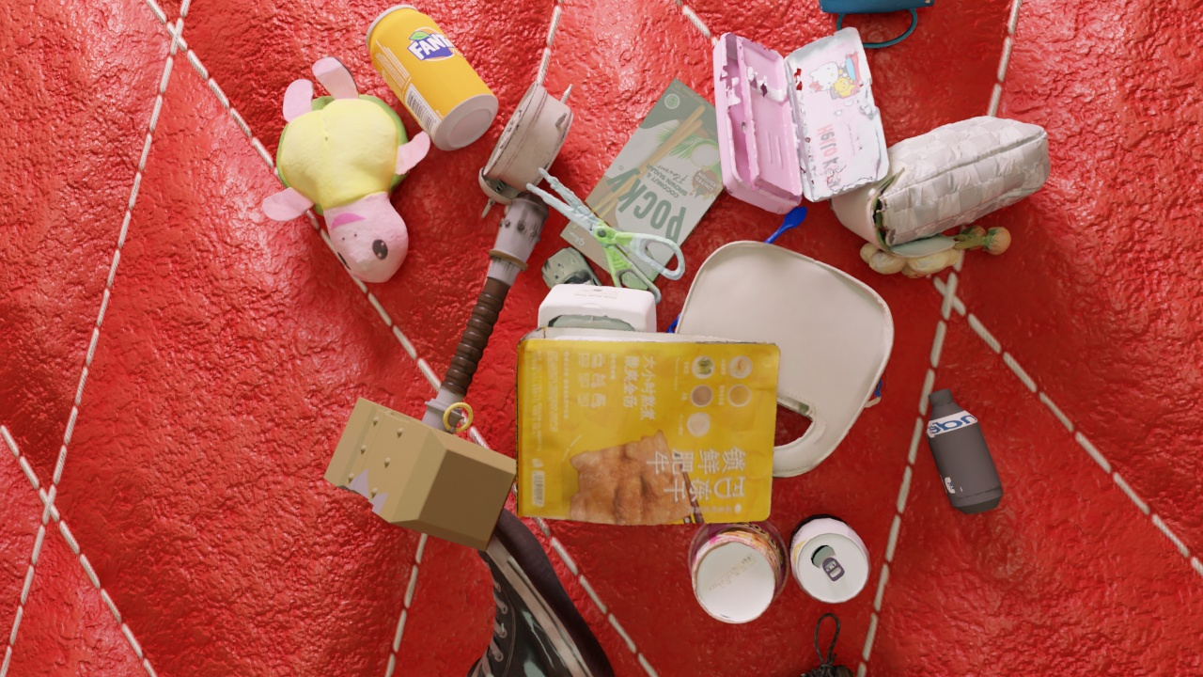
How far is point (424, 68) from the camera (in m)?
0.854
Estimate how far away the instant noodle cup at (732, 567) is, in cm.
77.5
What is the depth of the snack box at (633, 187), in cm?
84.2
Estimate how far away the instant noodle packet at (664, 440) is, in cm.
76.0
